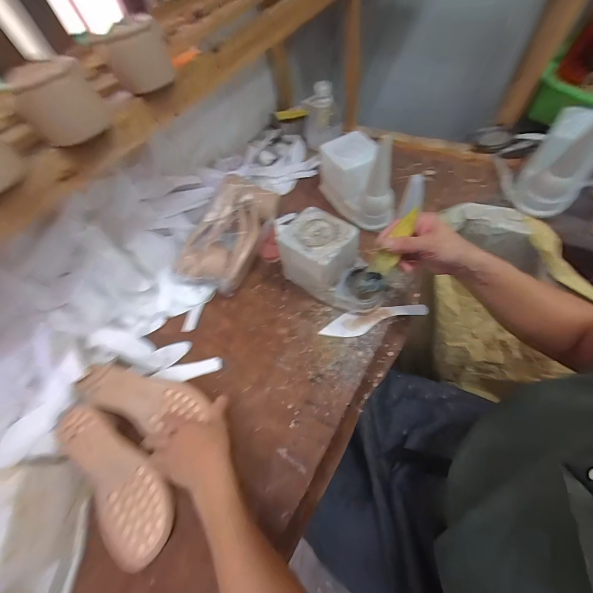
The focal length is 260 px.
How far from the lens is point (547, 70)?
0.57 metres

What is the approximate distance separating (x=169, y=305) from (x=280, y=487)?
0.39 m

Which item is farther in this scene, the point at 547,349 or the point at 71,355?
the point at 71,355

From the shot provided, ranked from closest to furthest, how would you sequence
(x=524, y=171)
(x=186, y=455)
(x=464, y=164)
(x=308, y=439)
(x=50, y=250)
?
(x=186, y=455)
(x=308, y=439)
(x=50, y=250)
(x=524, y=171)
(x=464, y=164)

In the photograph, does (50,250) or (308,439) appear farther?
(50,250)

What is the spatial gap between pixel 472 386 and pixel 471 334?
165 millimetres

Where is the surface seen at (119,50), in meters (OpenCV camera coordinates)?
(-0.188, -0.261, 0.282)

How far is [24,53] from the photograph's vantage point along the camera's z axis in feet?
1.50

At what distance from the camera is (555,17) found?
0.46 m

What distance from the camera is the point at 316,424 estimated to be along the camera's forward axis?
41.4 cm

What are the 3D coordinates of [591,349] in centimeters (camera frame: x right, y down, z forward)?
(39.1, 7.0, 35.1)

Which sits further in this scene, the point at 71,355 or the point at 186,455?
the point at 71,355

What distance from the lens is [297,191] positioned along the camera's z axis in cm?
64.9

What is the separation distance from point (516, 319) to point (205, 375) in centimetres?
50.0

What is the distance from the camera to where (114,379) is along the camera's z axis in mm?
453

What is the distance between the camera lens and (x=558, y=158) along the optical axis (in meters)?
0.49

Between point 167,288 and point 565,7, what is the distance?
871mm

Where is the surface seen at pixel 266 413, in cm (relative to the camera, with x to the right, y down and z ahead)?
(-5.0, 19.1, 43.3)

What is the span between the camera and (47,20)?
0.47 m

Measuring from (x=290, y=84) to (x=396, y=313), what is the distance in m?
0.84

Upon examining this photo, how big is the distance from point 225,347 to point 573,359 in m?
0.53

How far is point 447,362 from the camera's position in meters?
0.66

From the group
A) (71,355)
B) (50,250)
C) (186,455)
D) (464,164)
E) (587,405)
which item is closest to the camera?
(587,405)
